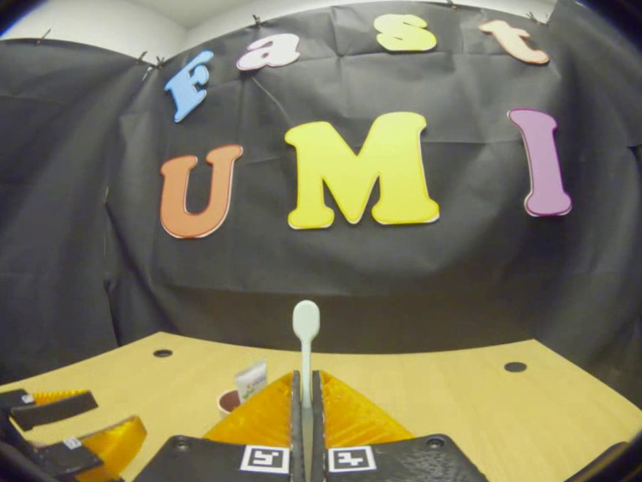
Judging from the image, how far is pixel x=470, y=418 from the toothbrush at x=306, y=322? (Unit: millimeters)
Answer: 389 mm
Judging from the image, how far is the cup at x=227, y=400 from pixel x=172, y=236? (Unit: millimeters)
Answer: 640 mm
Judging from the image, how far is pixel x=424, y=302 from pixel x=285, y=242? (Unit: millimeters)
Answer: 378 mm
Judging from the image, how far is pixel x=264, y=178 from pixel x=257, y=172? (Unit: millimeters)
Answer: 32 mm
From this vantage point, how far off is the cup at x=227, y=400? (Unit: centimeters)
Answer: 30.5 cm
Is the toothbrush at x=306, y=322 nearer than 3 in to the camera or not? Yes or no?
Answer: no
